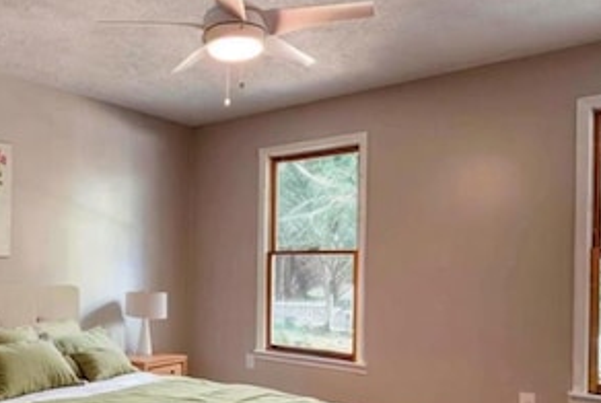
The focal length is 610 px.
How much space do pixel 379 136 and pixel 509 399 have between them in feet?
6.47

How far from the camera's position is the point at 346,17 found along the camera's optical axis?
2.58 metres

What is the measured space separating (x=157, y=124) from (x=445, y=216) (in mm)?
2518

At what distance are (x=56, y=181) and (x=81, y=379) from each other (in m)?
1.58

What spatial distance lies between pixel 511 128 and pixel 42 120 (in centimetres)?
313

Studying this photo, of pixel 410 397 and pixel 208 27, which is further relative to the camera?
pixel 410 397

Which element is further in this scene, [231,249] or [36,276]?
[231,249]

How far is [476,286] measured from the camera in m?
4.08

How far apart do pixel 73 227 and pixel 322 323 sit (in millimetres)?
2059

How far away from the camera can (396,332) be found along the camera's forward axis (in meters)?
4.36

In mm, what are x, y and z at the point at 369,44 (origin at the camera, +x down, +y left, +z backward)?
(-883, -370, -3726)

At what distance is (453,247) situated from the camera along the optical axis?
4.19 meters

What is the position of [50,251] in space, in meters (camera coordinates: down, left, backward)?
(0.37, 1.82, -4.22)

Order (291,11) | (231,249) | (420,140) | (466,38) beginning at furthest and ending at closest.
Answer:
(231,249) > (420,140) > (466,38) > (291,11)

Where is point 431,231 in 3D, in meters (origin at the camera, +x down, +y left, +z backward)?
(0.22, -0.86, -4.29)

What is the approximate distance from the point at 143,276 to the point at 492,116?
2894mm

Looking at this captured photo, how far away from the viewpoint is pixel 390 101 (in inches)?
179

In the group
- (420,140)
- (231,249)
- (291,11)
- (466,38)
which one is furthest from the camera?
(231,249)

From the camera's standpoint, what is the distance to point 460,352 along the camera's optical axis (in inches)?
161

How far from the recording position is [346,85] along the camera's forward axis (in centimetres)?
451

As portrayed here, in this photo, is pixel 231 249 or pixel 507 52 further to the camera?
pixel 231 249

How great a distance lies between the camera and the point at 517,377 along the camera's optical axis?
390 cm

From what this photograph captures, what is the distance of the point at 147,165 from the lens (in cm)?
508
